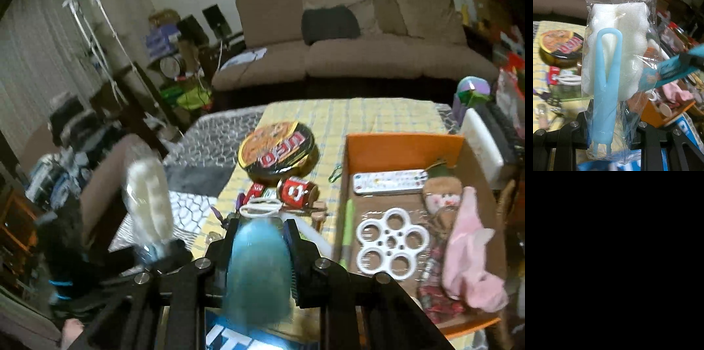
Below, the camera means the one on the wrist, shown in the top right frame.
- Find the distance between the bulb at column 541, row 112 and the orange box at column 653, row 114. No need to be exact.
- 10 inches
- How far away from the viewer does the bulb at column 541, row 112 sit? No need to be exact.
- 8 inches
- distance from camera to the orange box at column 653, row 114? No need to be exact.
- 9 inches
